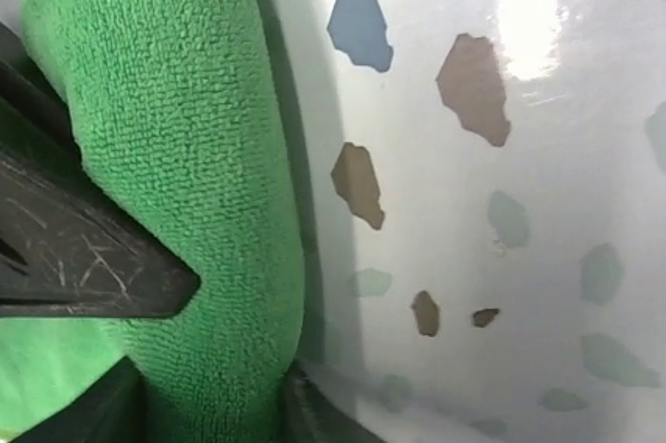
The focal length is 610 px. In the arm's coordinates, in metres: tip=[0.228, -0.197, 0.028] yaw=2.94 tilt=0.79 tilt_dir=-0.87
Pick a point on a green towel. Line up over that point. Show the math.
Green towel: pixel (141, 24)
Going straight down, the gripper lands at: (257, 339)
Gap right in the picture: about -0.003 m
Gap up in the picture: about 0.078 m
Picture right, in the arm's axes = (cos(yaw), sin(yaw)) = (cos(2.94), sin(2.94)) = (-0.980, 0.200)
Picture up, in the arm's axes = (-sin(yaw), cos(yaw)) = (-0.200, -0.980)
Move = gap right * picture right + gap up * picture up = -0.003 * (-0.980, 0.200) + 0.078 * (-0.200, -0.980) = (-0.013, -0.077) m
New position = tip + move = (0.228, -0.197) + (-0.013, -0.077) = (0.215, -0.274) m
Distance to move = sqrt((-0.013)^2 + (-0.077)^2) = 0.078 m
Lined up before moving (within 0.02 m)? 0.078 >= 0.02, so no
